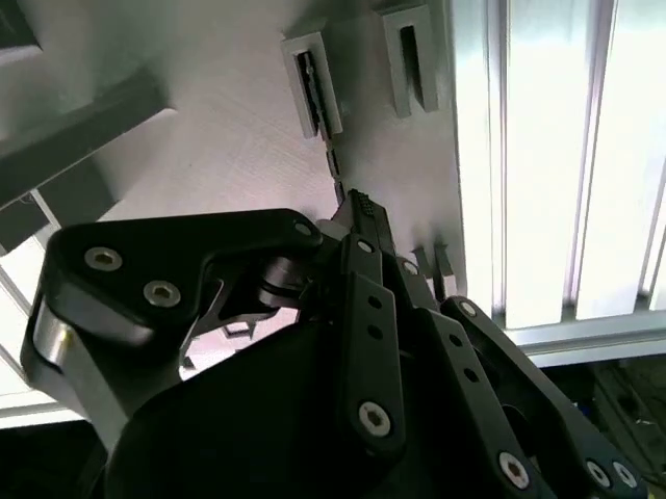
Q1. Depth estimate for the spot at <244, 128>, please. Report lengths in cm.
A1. about 17.9 centimetres

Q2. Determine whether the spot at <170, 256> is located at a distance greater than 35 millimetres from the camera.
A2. yes

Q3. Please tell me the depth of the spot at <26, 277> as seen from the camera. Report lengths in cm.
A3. about 23.6 centimetres

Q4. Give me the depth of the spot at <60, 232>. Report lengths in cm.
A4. about 7.6 centimetres

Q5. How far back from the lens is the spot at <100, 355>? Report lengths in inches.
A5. about 2.8 inches

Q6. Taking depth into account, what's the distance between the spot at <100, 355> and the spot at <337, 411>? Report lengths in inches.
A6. about 1.7 inches

